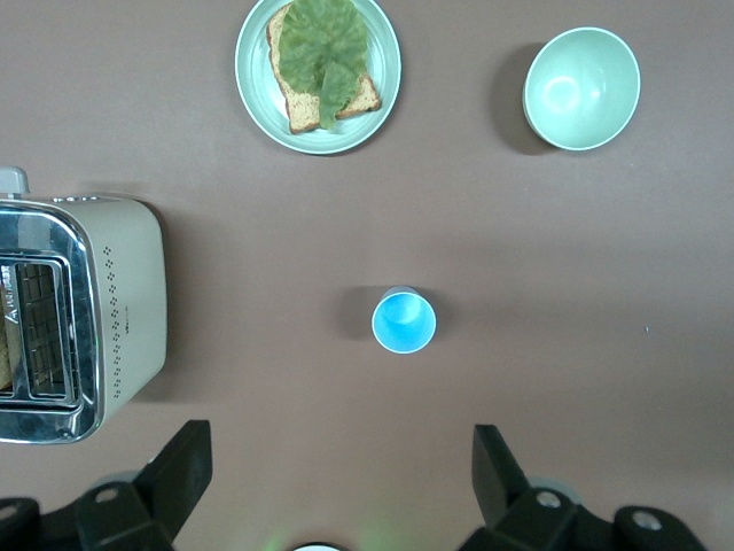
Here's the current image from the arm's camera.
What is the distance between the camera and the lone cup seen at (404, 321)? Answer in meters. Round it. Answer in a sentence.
Looking through the camera, the lone cup seen at (404, 321) is about 0.61 meters away.
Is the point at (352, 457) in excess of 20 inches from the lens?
Yep
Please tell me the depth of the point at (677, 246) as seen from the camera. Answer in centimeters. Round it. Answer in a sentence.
In this image, the depth of the point at (677, 246) is roughly 61 centimeters.
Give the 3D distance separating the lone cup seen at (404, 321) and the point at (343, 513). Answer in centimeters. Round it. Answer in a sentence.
Taking depth into account, the lone cup seen at (404, 321) and the point at (343, 513) are 33 centimeters apart.
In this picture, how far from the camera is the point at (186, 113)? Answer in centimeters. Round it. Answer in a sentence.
In this image, the depth of the point at (186, 113) is roughly 56 centimeters.
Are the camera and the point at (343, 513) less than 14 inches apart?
Nope
